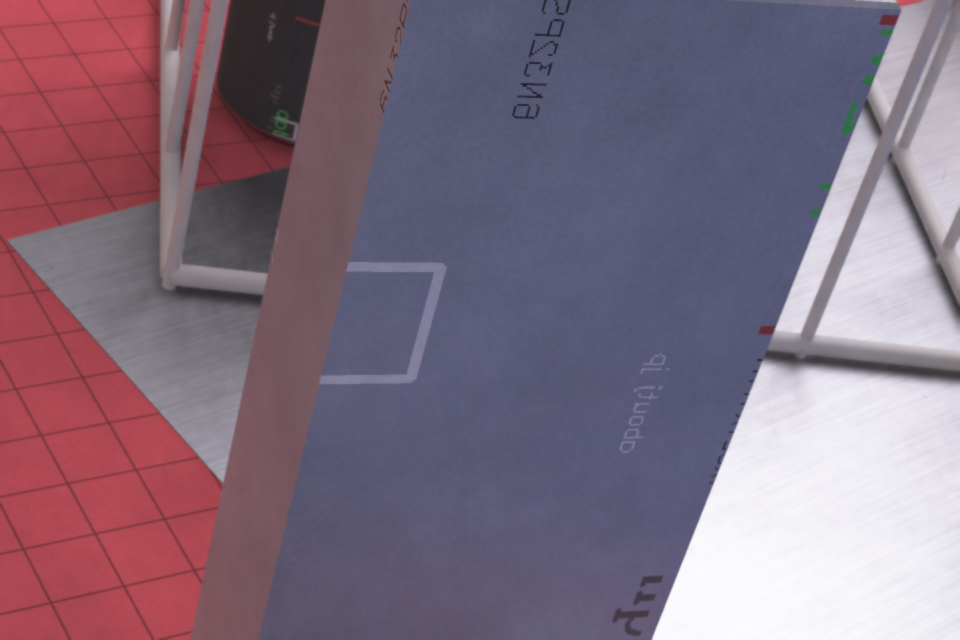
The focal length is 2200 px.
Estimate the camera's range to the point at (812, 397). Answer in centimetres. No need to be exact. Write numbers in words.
fifty-seven centimetres
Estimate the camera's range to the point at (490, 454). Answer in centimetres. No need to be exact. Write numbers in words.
thirty-nine centimetres
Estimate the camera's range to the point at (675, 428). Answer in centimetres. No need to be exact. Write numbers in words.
forty centimetres
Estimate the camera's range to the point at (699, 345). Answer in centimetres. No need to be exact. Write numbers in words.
thirty-eight centimetres
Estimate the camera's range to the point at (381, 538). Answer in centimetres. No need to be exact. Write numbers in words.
thirty-nine centimetres
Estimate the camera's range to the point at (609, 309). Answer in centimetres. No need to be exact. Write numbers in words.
thirty-seven centimetres
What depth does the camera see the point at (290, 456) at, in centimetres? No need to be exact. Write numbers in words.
thirty-eight centimetres
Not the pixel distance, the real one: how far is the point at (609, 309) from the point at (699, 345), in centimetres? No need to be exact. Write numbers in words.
two centimetres
